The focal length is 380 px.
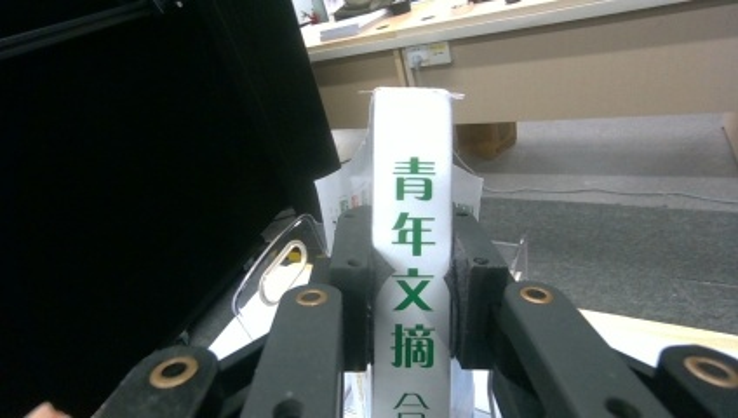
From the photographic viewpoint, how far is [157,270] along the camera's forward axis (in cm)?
128.0

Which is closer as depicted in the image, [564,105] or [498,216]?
[564,105]

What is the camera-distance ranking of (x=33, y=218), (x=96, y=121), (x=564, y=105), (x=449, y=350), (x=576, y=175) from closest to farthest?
(x=449, y=350), (x=33, y=218), (x=96, y=121), (x=564, y=105), (x=576, y=175)

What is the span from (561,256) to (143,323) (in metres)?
1.447

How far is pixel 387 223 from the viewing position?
0.309ft

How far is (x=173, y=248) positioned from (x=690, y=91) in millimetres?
1781

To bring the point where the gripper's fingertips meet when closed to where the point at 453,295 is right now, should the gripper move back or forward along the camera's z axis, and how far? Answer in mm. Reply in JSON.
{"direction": "back", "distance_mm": 19}

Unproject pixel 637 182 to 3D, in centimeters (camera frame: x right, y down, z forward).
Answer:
(108.9, -11.1, 152.1)

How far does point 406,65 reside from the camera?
4.961 feet

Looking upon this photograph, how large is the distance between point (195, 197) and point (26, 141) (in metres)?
0.505

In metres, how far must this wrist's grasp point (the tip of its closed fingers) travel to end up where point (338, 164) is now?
1.380

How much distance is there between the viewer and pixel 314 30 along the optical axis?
1852mm

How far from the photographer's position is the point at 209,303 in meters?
1.570

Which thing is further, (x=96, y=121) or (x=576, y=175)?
(x=576, y=175)

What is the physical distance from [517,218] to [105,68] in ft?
4.911

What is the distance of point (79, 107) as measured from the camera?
1027mm

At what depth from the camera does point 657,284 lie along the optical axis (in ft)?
3.732

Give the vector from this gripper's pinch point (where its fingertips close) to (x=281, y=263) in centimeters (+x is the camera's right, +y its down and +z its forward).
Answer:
(-10.8, 5.5, 31.5)

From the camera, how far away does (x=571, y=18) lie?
117.3cm

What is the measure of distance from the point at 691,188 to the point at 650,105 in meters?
0.423

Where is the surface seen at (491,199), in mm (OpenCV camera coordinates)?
(541, -44, 1666)

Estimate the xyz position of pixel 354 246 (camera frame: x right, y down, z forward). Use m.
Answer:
(-0.003, 0.009, 0.089)

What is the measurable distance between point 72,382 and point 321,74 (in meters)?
1.428

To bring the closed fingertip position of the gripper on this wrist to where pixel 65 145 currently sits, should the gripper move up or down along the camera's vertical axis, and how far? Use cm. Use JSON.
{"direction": "up", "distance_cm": 17.9}

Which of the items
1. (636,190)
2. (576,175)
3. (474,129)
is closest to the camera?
(636,190)

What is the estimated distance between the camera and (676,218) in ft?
4.348
